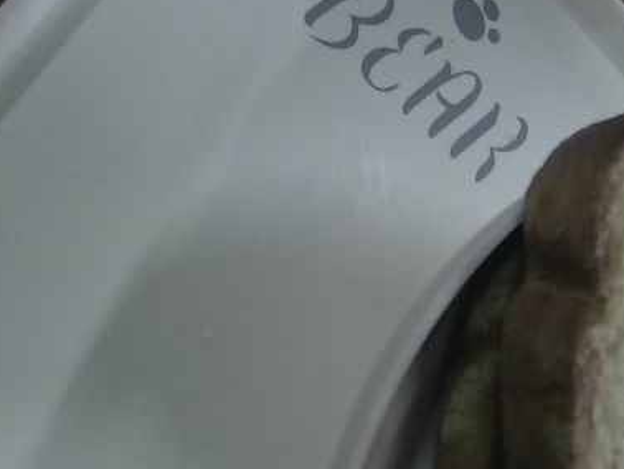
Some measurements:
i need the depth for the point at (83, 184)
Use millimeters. Roughly 186 millimeters from the viewpoint.
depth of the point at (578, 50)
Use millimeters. 273 millimeters or so.
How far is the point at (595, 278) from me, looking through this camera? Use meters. Somewhere near 0.119 meters.
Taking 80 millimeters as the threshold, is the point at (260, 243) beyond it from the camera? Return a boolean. true
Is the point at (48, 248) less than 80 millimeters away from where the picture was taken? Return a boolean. false
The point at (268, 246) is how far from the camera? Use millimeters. It's roughly 208 millimeters from the lens.
